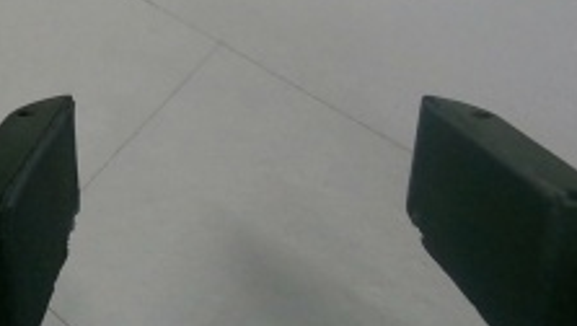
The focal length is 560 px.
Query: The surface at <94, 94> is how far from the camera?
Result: The distance between the lens and the surface at <94, 94> is 16 cm.
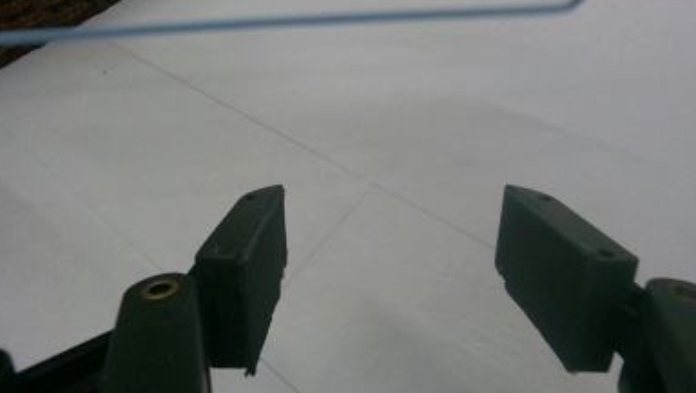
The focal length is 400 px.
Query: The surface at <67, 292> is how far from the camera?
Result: The distance between the lens and the surface at <67, 292> is 18 cm.
